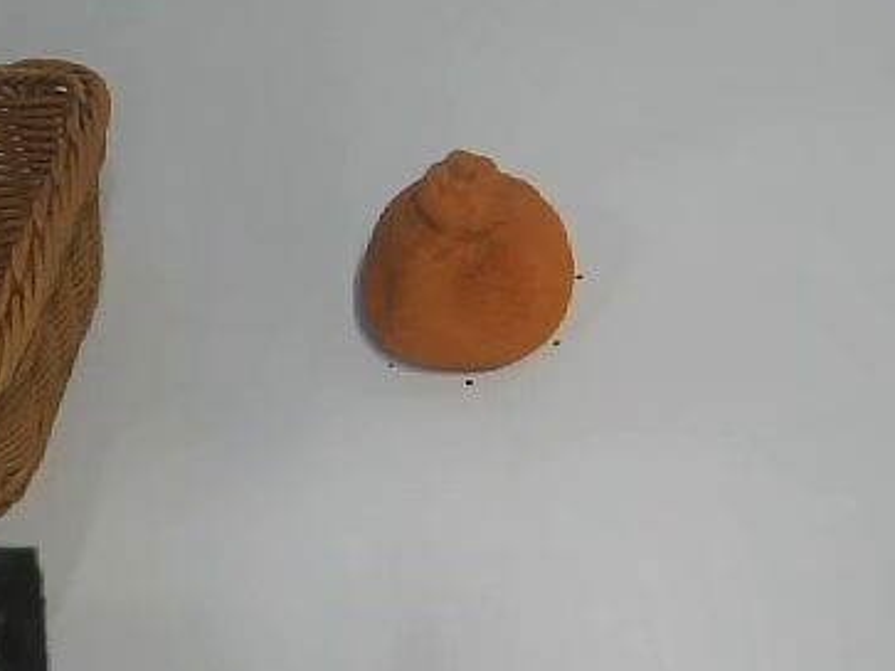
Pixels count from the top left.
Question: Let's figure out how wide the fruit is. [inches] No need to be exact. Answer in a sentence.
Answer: For the fruit, the width is 3 in.

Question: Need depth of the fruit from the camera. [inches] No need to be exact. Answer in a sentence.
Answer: The fruit has a depth from the camera of 18 in.

